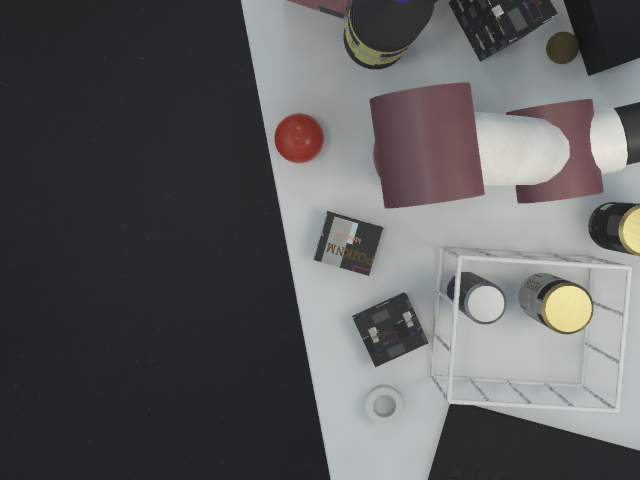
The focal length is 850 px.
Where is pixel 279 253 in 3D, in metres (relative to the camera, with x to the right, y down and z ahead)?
(-0.096, 0.032, 2.034)

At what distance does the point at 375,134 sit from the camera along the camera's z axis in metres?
0.806

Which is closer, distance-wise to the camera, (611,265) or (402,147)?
(402,147)

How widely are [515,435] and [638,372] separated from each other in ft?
0.642

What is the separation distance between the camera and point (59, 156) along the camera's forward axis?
6.584 feet

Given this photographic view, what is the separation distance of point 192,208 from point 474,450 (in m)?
1.045

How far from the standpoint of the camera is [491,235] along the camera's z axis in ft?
3.887

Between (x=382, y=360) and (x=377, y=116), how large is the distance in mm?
466

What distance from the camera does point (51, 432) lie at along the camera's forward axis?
6.724 ft

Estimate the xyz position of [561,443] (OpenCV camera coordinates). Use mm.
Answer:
(337, 284, 1194)

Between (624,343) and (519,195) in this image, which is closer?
(519,195)

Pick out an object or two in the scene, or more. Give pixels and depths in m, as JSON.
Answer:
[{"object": "box", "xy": [390, 329], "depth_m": 1.162}]

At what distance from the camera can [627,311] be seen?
1054mm

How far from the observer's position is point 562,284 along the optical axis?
42.15 inches

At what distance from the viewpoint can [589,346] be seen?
3.843 feet

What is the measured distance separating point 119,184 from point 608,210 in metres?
1.232

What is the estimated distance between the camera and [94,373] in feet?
6.701

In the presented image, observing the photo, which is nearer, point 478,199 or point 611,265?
point 611,265
